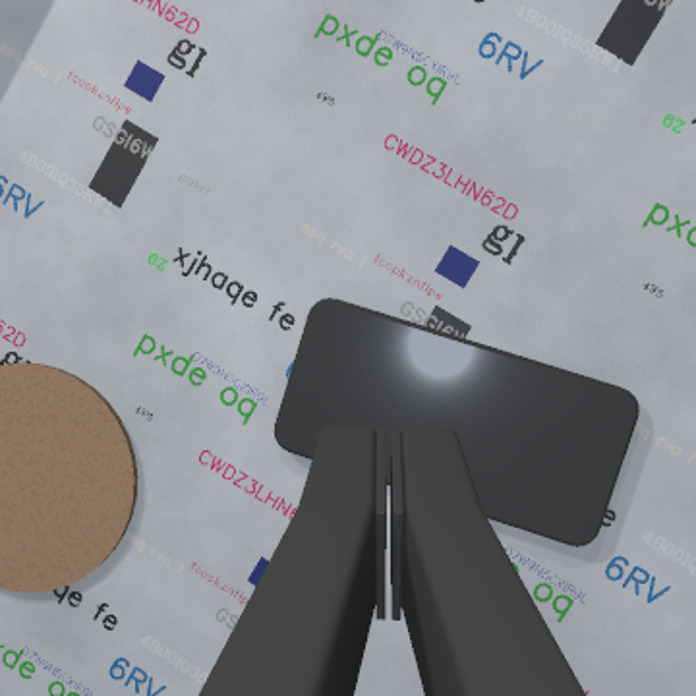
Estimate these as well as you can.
If I want the jaws centered on the point at (x=132, y=486) vertically in the wrist view, how far up or down do I go (metres)? Format: JSON Use signs: + is down.
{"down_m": 0.123}
Would moving the gripper 0.08 m in its pointing direction leave it still before the phone? Format: JSON
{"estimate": true}
The gripper must shift which way to line up with the coaster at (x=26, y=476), left or right? Format: JSON
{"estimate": "left"}
The phone on the left side of the tool? Format: JSON
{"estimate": false}
How far does the arm still need to advance before the fingertips are even with the coaster (metres)? Format: JSON
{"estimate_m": 0.156}
What direction, left or right, puts the gripper in line with the point at (x=132, y=486)? Format: JSON
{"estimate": "left"}
